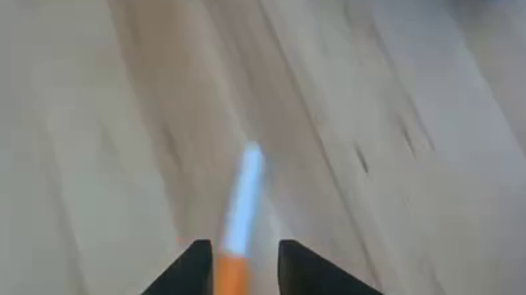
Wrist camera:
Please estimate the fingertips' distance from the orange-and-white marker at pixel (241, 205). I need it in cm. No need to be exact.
8 centimetres.
